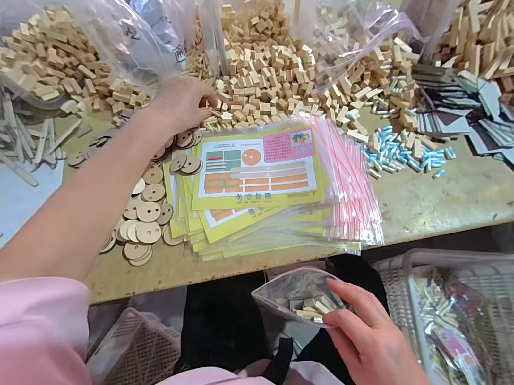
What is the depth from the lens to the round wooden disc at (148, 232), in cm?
35.0
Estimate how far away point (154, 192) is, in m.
0.375
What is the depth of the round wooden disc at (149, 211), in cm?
36.3
